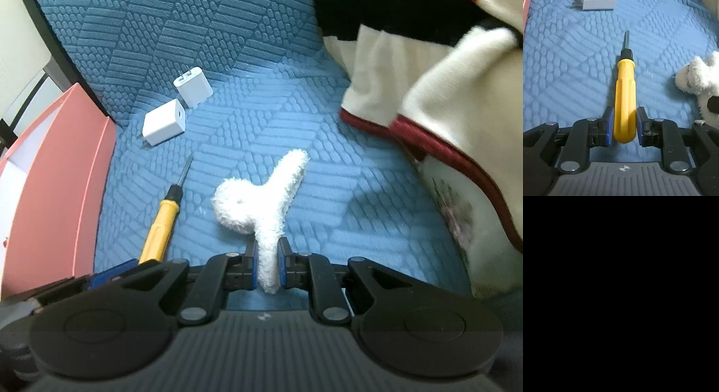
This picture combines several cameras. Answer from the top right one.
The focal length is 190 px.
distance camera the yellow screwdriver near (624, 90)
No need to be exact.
17 cm
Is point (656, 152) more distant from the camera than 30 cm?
no
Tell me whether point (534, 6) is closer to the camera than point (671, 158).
no
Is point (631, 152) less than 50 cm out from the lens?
yes
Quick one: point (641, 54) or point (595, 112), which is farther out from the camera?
point (641, 54)
